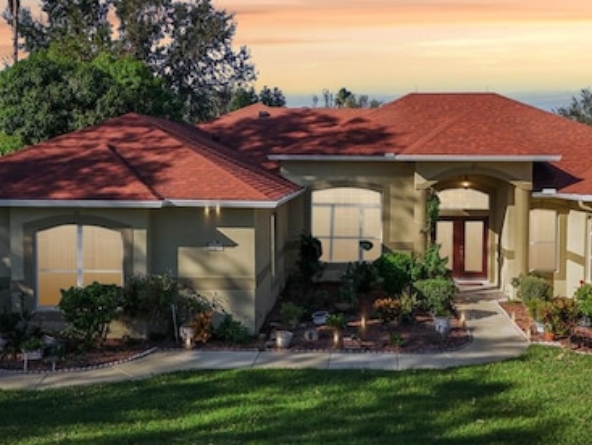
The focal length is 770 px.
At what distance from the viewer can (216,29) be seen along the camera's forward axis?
51.1 meters

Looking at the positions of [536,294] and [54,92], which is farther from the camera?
[54,92]

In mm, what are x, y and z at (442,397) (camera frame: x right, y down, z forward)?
(2442, 2908, 12713)

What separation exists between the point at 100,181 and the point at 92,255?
1.63 m

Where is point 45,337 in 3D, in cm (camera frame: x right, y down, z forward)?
(-505, 234, 1612)

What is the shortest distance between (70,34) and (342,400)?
42828 millimetres

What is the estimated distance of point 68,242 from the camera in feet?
55.7

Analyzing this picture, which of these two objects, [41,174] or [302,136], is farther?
[302,136]

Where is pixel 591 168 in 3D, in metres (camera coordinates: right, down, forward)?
(8.58, -1.57, 21.86)

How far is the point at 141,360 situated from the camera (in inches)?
606

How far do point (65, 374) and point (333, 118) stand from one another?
48.1ft

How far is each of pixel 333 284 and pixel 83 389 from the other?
1069 centimetres

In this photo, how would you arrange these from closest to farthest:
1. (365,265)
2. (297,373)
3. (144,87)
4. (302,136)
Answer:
(297,373)
(365,265)
(302,136)
(144,87)

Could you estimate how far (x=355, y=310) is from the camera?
19.9 m

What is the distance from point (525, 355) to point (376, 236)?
8.13m

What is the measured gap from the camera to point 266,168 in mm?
23866

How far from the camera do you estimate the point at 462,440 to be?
10.6m

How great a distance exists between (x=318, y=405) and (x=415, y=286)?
7.58 meters

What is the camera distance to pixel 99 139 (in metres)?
20.0

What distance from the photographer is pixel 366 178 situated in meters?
22.9

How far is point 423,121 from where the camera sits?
24944mm

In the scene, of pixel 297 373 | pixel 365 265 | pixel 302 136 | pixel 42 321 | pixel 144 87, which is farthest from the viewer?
pixel 144 87

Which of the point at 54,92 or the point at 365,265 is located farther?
the point at 54,92
